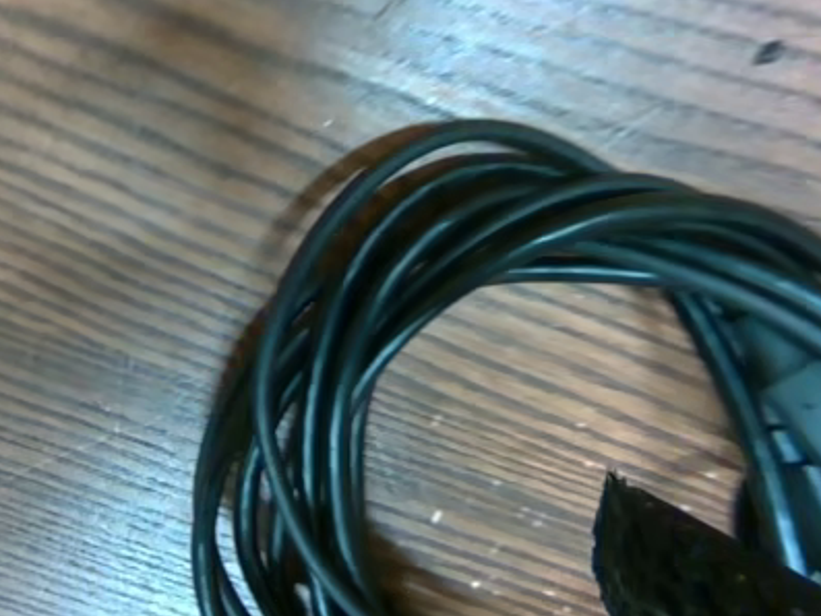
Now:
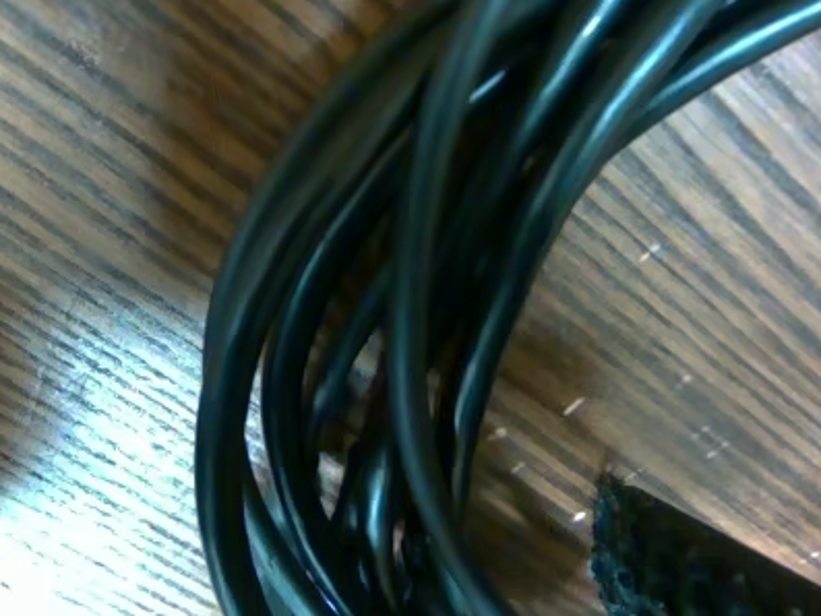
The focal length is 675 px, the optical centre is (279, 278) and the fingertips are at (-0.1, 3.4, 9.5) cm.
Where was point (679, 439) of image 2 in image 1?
[512, 520]
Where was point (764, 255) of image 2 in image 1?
[501, 403]
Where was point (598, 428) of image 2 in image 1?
[459, 526]
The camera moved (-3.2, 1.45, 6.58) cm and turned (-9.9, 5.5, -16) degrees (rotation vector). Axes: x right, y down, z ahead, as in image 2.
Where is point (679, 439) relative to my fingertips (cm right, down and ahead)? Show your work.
In image 1: (512, 520)
Lens distortion: small
Corrected for the turn = (512, 520) rotated by (9.9, -5.5, 16) degrees = (379, 434)
Disparity in x = 379 − 679 = -300 px
Pixels from centre = 379 − 279 = 100 px
Depth = (focal length × move right − pixels from centre × move ahead) ÷ disparity = (675 × (-3.2) − 100 × 6.58) ÷ (-300) = (-2160 − 658) ÷ (-300) = -2818 ÷ (-300) = 9.4 cm
Right of the camera = (x − centre x) × depth ÷ focal length = (679 − 279) × 9.4 ÷ 675 = 5.6 cm
Down from the camera = (y − centre y) × depth ÷ focal length = (439 − 278) × 9.4 ÷ 675 = 2.2 cm
From the fingertips = (right, down, depth) − fingertips = (5.6, 2.2, 9.4) − (-0.1, 3.4, 9.5) = (5.7, -1.2, -0.1) cm
If I closed now, would that point be between the fingertips? no
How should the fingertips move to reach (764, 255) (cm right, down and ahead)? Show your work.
In image 1: (501, 403)
Lens distortion: small
Corrected for the turn = (501, 403) rotated by (9.9, -5.5, 16) degrees = (403, 329)
Disparity in x = 403 − 764 = -361 px
Pixels from centre = 403 − 279 = 124 px
Depth = (focal length × move right − pixels from centre × move ahead) ÷ disparity = (675 × (-3.2) − 124 × 6.58) ÷ (-361) = (-2160 − 815.92) ÷ (-361) = -2975.92 ÷ (-361) = 8.2 cm
Right of the camera = (x − centre x) × depth ÷ focal length = (764 − 279) × 8.2 ÷ 675 = 5.9 cm
Down from the camera = (y − centre y) × depth ÷ focal length = (255 − 278) × 8.2 ÷ 675 = -0.3 cm
From the fingertips = (right, down, depth) − fingertips = (5.9, -0.3, 8.2) − (-0.1, 3.4, 9.5) = (6.0, -3.7, -1.3) cm
If I closed now, would that point be between the fingertips? no
